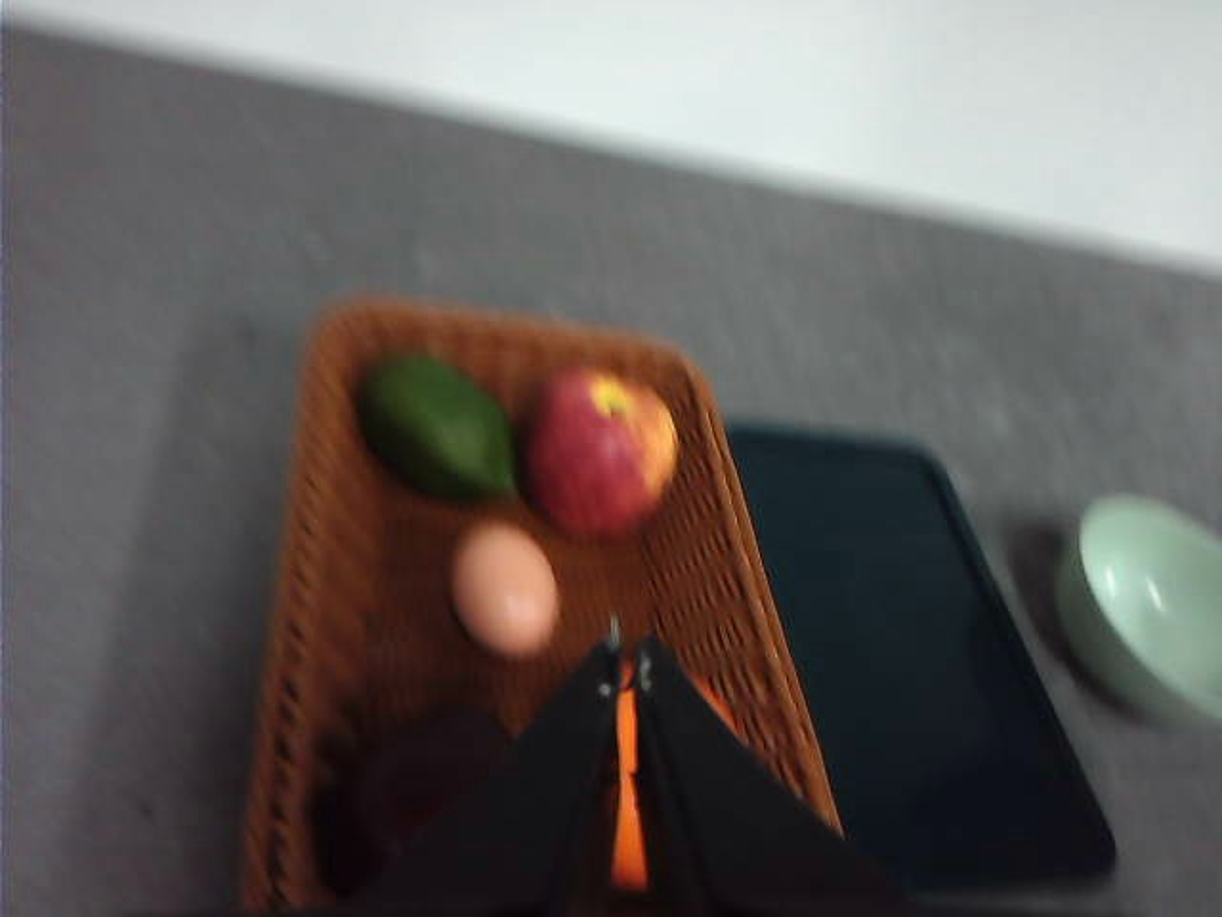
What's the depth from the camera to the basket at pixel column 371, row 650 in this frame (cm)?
35.9 cm.

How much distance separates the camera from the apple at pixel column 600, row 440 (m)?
0.384 m.

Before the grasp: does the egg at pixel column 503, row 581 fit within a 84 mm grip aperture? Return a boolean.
True

